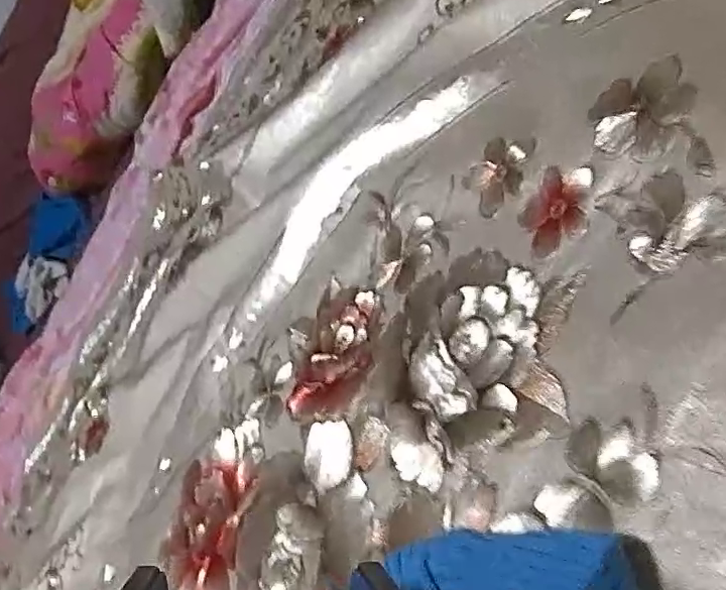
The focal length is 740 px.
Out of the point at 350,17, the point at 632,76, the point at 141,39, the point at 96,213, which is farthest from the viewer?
the point at 96,213

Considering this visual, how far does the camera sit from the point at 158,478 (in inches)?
20.04

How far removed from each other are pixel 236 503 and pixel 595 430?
0.776 ft

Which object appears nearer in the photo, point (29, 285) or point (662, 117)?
point (662, 117)

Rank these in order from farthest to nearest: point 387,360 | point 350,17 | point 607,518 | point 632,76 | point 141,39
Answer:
point 141,39 > point 350,17 > point 387,360 > point 632,76 > point 607,518

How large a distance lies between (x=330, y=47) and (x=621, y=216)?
0.346 m

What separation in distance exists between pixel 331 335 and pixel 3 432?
100.5cm

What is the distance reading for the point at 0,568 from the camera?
34.07 inches

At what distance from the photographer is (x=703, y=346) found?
0.214 meters

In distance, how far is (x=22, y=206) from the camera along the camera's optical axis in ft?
6.573

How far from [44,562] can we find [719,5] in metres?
0.683

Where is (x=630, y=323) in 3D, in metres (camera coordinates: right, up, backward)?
(0.090, -0.007, -0.243)

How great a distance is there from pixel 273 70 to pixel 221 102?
0.319 ft

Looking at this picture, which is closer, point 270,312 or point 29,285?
point 270,312

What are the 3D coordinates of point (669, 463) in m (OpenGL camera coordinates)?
(0.092, -0.046, -0.206)

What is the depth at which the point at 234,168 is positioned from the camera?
588mm

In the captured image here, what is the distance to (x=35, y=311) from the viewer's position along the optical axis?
68.70 inches

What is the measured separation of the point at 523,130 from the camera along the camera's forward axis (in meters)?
0.336

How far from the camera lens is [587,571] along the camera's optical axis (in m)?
0.193

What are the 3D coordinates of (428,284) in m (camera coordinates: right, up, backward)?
(0.030, 0.005, -0.350)

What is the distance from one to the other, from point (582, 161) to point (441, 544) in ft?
0.528

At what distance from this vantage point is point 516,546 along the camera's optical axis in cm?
22.5

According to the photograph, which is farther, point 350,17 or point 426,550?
point 350,17
